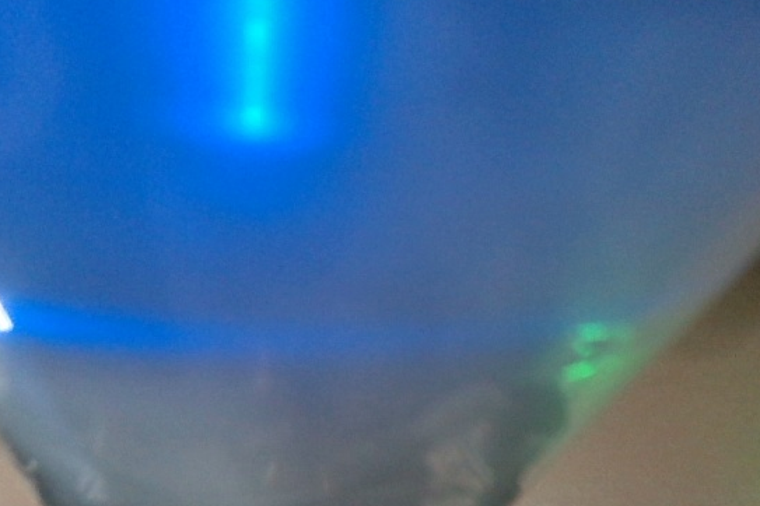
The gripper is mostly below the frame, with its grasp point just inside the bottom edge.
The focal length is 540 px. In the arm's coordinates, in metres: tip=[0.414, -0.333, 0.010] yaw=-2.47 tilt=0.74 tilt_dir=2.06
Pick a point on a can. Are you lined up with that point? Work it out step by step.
Can: pixel (296, 308)
Going straight down, the gripper lands at: (302, 452)
Offset right in the picture: about -0.004 m
Offset up in the picture: about 0.045 m
Picture right, in the arm's axes = (cos(yaw), sin(yaw)) = (cos(-2.47), sin(-2.47)) = (-0.783, -0.622)
Picture up, in the arm's axes = (-sin(yaw), cos(yaw)) = (0.622, -0.783)
Move = offset right * picture right + offset up * picture up = -0.004 * (-0.783, -0.622) + 0.045 * (0.622, -0.783) = (0.031, -0.033) m
New position = tip + move = (0.414, -0.333) + (0.031, -0.033) = (0.445, -0.366) m
Distance to move = sqrt(0.031^2 + (-0.033)^2) = 0.045 m
Lined up (within 0.02 m)? 0.045 >= 0.02, so no
